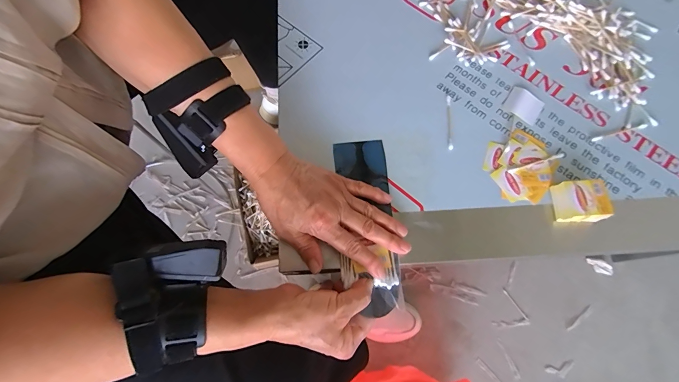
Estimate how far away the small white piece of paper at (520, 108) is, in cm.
41.1
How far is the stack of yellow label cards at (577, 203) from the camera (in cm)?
36.2
